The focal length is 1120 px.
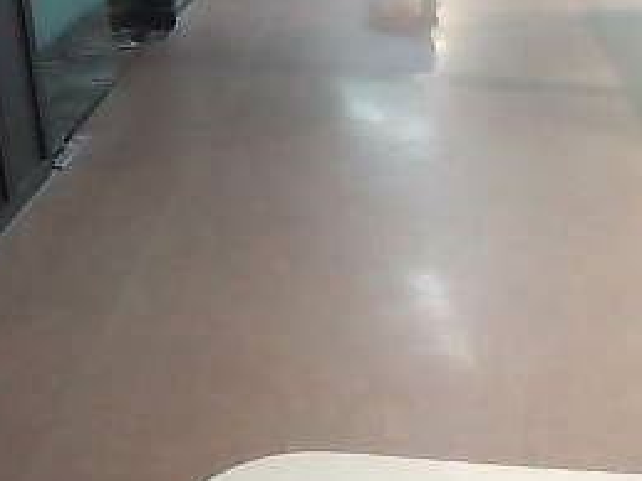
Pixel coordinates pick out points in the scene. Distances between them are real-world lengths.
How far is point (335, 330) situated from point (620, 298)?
582 mm

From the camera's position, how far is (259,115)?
3.296 metres

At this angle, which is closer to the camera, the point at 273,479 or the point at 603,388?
the point at 273,479

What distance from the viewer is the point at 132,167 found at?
2.924 m

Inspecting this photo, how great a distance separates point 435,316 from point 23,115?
109.8 centimetres

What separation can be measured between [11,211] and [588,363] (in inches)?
52.87

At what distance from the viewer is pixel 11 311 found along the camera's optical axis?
2.219m

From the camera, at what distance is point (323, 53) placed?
3.883 meters

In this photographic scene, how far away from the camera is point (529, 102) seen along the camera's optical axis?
11.072 ft

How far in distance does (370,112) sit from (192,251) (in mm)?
1036

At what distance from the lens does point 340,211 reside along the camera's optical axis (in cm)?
263.5

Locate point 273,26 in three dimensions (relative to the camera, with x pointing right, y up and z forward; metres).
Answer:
(-0.164, 0.776, 4.217)

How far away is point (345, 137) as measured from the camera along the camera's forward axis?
10.196 feet

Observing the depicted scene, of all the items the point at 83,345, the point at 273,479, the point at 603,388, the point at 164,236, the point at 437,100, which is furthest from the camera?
the point at 437,100

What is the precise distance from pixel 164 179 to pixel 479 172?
779 millimetres

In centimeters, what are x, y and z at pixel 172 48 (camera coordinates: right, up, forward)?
(-49.2, 64.4, 395.8)

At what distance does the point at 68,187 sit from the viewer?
280.3 centimetres

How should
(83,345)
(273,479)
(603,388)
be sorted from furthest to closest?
(83,345), (603,388), (273,479)

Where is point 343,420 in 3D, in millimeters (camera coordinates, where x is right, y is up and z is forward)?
(35, -294, 1832)

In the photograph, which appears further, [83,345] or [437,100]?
[437,100]

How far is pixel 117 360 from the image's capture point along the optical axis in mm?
2035

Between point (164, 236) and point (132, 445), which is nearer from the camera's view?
point (132, 445)

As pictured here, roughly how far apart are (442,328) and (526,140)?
43.67 inches
